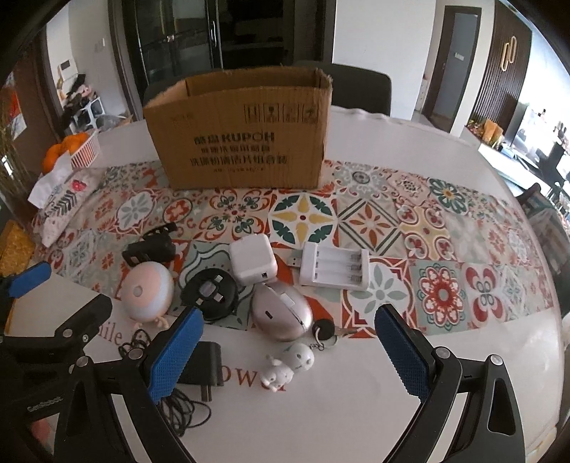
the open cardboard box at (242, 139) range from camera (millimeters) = 237
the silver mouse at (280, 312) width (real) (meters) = 0.052
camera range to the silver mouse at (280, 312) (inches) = 7.2
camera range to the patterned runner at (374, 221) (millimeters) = 280
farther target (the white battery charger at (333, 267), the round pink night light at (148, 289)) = white battery charger
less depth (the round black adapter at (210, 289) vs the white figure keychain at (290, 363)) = white figure keychain
